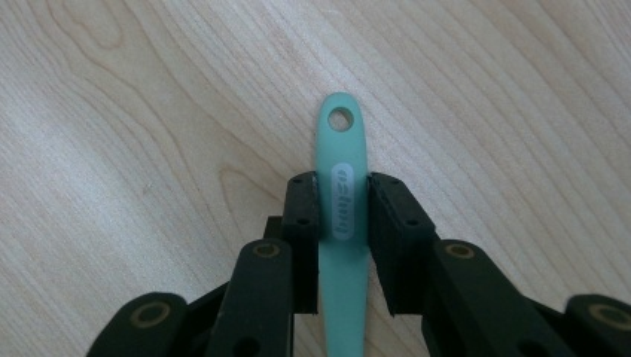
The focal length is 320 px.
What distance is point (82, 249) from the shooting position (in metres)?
0.110

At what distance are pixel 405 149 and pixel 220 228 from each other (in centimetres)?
6.8

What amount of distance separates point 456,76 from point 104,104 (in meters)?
0.118

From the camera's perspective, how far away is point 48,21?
0.343 feet

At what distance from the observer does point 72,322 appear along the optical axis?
11.1cm

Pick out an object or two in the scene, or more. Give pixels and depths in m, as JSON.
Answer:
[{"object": "slim mint-green handle", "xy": [341, 140], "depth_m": 0.089}]

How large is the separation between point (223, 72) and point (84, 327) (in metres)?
0.101

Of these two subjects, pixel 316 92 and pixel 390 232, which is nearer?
pixel 390 232

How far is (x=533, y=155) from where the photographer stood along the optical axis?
110 millimetres

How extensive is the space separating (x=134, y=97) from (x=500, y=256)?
0.136 meters

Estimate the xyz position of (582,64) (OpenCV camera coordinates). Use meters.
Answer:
(0.091, -0.038, 0.109)

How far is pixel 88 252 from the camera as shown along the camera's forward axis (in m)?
0.110

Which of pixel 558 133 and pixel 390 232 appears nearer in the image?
pixel 390 232

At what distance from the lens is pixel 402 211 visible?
0.075 metres

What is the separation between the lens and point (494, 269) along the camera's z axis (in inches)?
2.48

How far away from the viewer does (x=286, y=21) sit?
0.348 ft

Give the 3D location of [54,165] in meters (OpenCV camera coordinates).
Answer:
(-0.087, -0.004, 0.108)
